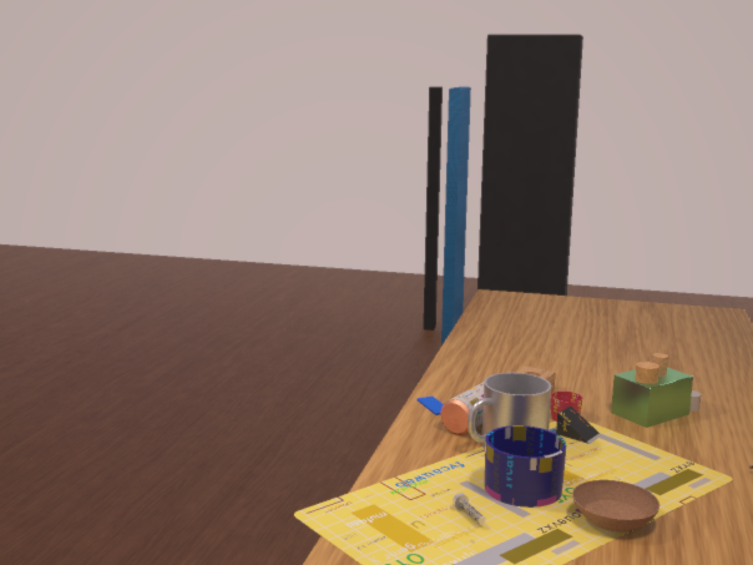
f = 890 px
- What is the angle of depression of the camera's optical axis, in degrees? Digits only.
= 14
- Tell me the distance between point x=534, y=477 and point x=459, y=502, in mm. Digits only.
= 94
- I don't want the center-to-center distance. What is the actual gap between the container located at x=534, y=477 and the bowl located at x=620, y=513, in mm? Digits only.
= 22
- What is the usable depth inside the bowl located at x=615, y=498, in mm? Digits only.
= 20
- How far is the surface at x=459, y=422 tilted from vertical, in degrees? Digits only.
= 0
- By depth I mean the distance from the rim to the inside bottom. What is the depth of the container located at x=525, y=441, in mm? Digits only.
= 59
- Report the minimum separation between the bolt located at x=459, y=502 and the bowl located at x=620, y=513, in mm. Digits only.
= 107
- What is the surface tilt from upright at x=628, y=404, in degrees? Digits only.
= 0
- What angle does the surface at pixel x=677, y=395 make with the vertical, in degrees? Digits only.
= 0
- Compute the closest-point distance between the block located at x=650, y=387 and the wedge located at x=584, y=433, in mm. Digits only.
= 78
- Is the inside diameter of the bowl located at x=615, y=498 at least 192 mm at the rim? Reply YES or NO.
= NO
